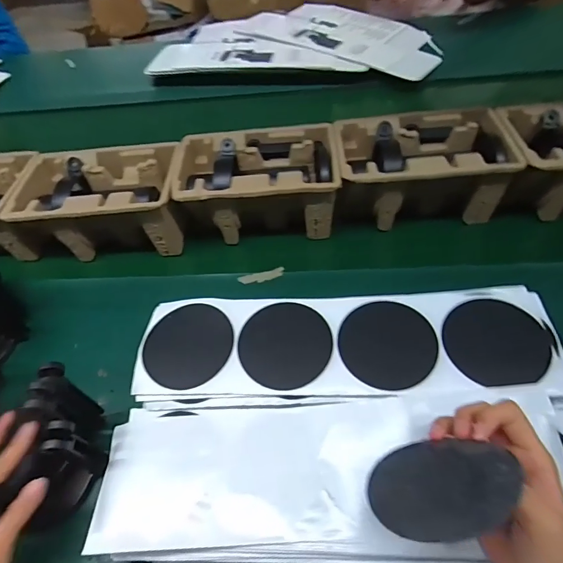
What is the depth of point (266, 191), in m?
0.526
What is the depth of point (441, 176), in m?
0.510
